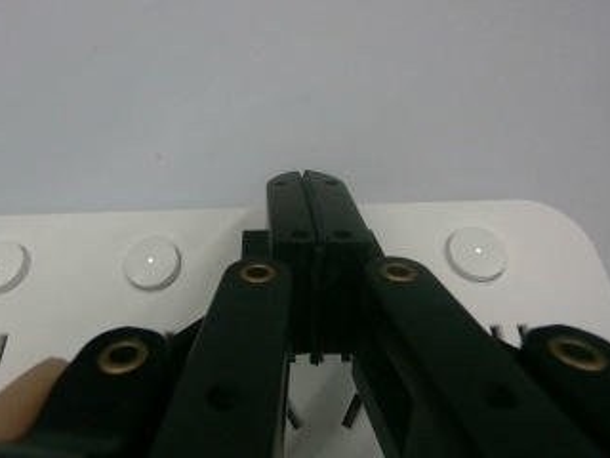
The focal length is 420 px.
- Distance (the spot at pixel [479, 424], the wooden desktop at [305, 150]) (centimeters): no wooden desktop in this image
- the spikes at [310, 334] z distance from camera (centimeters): not found
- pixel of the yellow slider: not visible
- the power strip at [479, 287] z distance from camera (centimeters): 11
